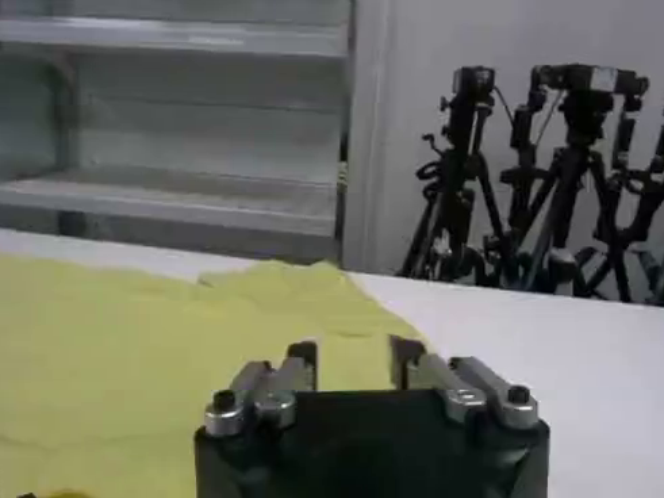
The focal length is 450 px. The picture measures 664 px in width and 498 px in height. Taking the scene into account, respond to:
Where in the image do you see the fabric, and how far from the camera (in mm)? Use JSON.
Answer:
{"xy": [70, 352], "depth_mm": 320}

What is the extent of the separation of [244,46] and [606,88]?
770 mm

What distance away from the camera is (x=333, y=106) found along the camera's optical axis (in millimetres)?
1237

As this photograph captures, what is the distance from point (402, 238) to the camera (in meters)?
1.448

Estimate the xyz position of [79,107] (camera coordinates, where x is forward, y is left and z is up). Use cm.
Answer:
(137.8, 76.5, 42.7)

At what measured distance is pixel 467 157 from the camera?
0.922m

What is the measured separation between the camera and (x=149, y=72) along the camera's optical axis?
1310mm

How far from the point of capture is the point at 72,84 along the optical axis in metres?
1.355

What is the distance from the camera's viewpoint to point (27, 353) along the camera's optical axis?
0.316 meters

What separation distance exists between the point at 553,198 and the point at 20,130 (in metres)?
1.390

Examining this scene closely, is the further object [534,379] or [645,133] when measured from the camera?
[645,133]

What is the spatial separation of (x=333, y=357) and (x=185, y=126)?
3.844 feet

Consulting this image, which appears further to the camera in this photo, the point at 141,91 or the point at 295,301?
the point at 141,91

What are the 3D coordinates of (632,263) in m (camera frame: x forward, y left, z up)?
(1.231, -0.851, -0.040)

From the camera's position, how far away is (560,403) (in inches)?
11.34

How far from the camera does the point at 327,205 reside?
1094 mm

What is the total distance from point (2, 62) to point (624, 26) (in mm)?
1675

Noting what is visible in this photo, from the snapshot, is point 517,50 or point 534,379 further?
point 517,50
